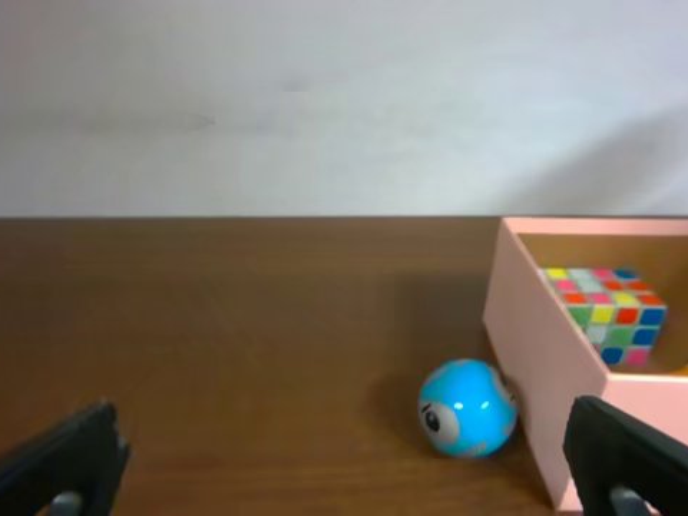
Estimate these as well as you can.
Would sliding the blue ball a little rightward in the image bring it nearer to the multicoloured puzzle cube seen at (617, 310)? yes
Which side border of the image, right or left, has more space between it and the blue ball? left
In a coordinate system for this image where y increases upward, would the multicoloured puzzle cube seen at (617, 310) get a lower y value than the blue ball? no
